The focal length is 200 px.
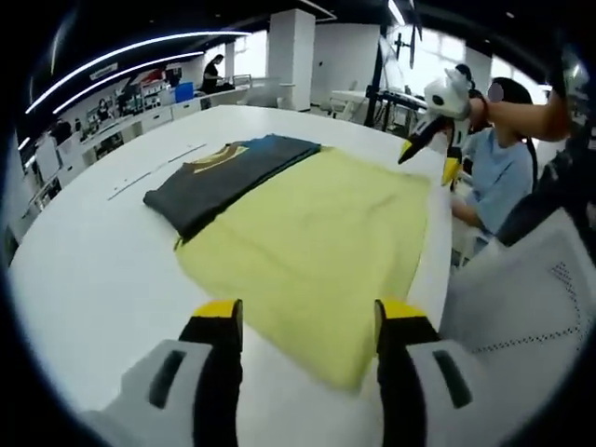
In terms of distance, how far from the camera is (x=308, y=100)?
3997mm

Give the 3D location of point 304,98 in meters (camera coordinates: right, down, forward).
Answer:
(-0.054, -2.773, 3.883)

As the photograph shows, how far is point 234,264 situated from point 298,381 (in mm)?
123

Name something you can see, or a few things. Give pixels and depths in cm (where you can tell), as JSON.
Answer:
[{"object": "folded garment", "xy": [219, 172], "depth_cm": 31.0}, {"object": "thin pale strip", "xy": [154, 168], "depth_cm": 34.5}, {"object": "yellow template", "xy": [307, 237], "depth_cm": 21.4}, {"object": "table", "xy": [84, 270]}]

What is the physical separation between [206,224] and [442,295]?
283mm

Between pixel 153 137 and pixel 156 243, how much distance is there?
66.3 cm

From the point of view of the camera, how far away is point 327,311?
0.153m

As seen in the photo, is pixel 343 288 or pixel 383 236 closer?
pixel 343 288

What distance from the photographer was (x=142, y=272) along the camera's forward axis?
0.159 metres

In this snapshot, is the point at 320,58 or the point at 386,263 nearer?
the point at 386,263

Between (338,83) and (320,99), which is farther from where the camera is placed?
(320,99)

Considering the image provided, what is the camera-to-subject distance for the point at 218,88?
6.573 feet

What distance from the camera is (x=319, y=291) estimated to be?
16.7 centimetres

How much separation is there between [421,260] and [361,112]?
8.494ft

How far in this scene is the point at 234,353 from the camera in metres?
0.069

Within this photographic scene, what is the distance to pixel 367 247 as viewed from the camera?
0.686 feet

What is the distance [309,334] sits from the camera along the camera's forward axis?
13.7cm

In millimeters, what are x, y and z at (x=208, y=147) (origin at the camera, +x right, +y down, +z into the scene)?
(-243, -177, 416)
